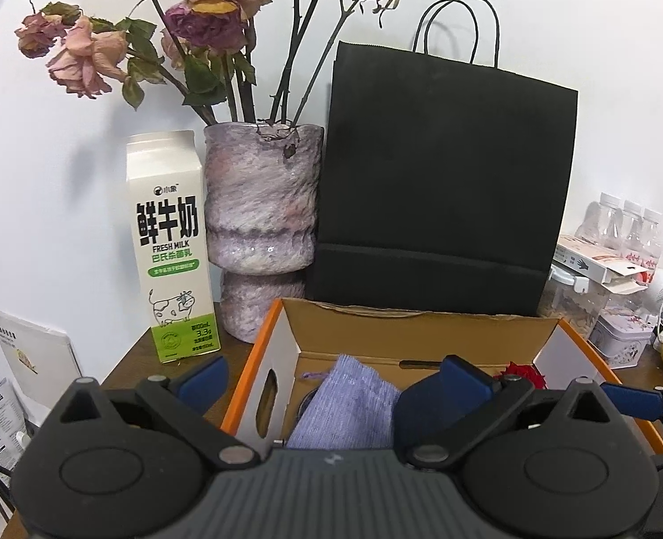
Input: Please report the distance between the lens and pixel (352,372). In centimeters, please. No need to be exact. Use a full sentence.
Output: The distance from the camera to pixel (352,372) is 27 centimeters.
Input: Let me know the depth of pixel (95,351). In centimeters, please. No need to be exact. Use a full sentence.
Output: Looking through the camera, pixel (95,351) is about 55 centimeters away.
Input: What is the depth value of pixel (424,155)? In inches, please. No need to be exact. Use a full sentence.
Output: From the lens, pixel (424,155) is about 11 inches away.
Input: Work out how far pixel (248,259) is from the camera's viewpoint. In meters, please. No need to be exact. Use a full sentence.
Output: The camera sees pixel (248,259) at a depth of 0.31 meters.
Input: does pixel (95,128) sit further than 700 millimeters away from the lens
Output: no
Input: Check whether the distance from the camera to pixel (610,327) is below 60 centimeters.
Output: yes
